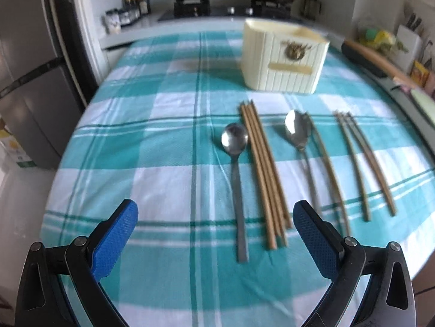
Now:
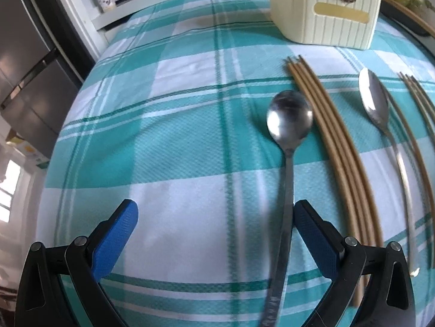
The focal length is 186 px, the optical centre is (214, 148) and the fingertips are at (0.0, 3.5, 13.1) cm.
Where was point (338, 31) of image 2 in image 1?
[286, 81]
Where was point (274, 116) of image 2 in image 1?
[223, 137]
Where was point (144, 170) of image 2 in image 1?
[144, 160]
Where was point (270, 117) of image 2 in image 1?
[221, 137]
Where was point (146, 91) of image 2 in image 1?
[147, 113]
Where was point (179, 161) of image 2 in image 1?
[167, 156]
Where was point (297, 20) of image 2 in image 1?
[255, 74]
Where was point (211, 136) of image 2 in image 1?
[186, 145]
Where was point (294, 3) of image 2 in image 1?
[254, 61]
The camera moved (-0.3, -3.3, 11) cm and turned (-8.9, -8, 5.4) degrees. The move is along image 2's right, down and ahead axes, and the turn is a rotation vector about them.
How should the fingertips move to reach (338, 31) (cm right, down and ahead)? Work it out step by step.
Same point in image 1: (286, 81)
Lens distortion: too large to triangulate
Estimated depth ~ 17.5 cm
Right of the camera ~ 17.3 cm
Down from the camera ~ -16.3 cm
Offset = (right, down, depth) - fingertips = (17.3, -16.3, 17.5) - (0.0, 3.5, 13.1) = (17.3, -19.8, 4.4) cm
Between the fingers? no
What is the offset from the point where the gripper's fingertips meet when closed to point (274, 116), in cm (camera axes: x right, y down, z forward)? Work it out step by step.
Same point in image 1: (223, 137)
Lens distortion: too large to triangulate
Estimated depth ~ 13.4 cm
Right of the camera ~ 4.6 cm
Down from the camera ~ -2.4 cm
Offset = (right, down, depth) - fingertips = (4.6, -2.4, 13.4) - (0.0, 3.5, 13.1) = (4.6, -5.9, 0.3) cm
Between the fingers? no
